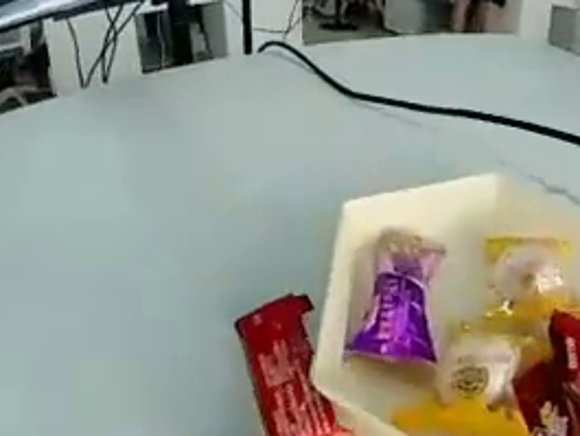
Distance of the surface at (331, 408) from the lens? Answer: It's 14.9cm away.
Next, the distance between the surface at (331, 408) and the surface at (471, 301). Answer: Estimated: 10.7cm.
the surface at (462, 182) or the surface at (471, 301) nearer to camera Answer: Looks like the surface at (471, 301).
